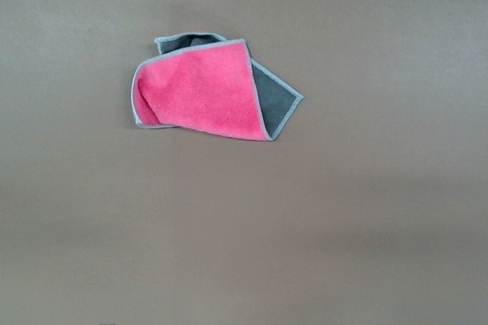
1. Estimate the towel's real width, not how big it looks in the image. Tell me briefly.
About 132 millimetres, judging by the image.
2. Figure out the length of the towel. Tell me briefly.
234 millimetres end to end.
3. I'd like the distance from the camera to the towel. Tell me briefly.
Estimated at 517 millimetres.
